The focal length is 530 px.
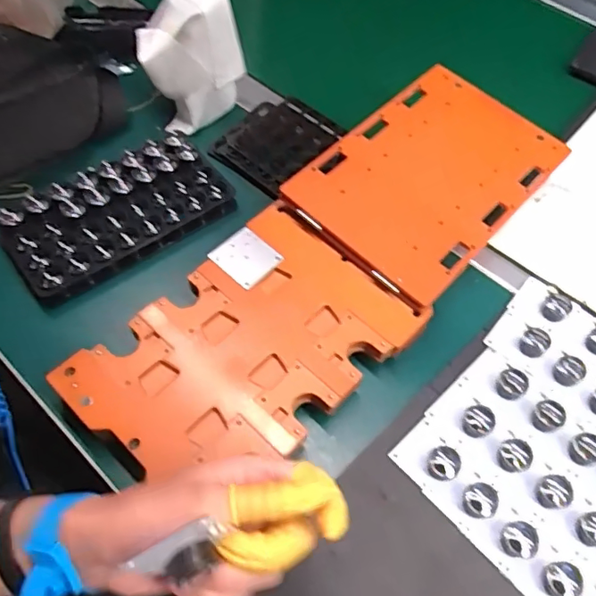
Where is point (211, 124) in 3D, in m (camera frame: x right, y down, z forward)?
(-0.093, -0.186, 0.573)

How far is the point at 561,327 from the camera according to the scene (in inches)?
17.76

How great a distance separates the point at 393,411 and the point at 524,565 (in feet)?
0.435

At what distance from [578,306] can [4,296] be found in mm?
491

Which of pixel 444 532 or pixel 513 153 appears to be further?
pixel 513 153

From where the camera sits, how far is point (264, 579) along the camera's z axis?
274 millimetres

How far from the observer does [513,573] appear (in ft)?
1.166

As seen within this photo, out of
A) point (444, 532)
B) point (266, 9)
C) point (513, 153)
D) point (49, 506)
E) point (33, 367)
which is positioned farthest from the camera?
point (266, 9)

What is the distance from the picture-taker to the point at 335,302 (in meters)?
0.430

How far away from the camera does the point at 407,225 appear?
1.491 ft

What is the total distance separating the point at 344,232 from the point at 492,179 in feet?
0.475

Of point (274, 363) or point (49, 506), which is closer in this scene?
point (49, 506)

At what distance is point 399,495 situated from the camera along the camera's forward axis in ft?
1.257

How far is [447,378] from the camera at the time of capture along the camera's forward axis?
1.408 ft

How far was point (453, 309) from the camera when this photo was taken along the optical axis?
0.461 metres

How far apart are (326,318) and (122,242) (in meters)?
0.191

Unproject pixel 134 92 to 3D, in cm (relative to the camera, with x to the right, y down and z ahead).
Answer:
(-19.2, -24.1, 62.7)

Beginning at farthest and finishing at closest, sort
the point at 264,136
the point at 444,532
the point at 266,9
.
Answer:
1. the point at 266,9
2. the point at 264,136
3. the point at 444,532

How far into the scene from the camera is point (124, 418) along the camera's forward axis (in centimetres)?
37.5

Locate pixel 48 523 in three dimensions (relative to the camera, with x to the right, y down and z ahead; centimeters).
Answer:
(-13.7, 12.4, 29.4)

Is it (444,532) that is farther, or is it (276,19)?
(276,19)

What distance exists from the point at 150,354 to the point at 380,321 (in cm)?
17.9

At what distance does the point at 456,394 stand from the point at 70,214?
14.09 inches
